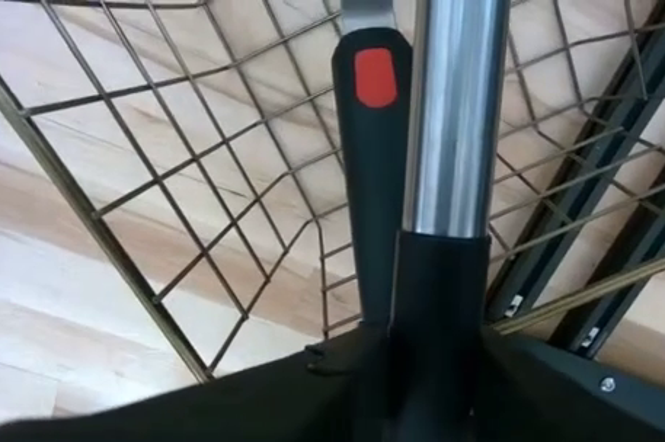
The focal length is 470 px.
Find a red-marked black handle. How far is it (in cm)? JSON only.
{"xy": [371, 63], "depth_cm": 14.6}
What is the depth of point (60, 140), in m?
0.235
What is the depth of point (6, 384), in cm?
28.3
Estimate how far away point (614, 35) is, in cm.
23.8
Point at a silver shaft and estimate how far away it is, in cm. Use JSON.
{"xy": [462, 26], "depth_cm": 7.8}
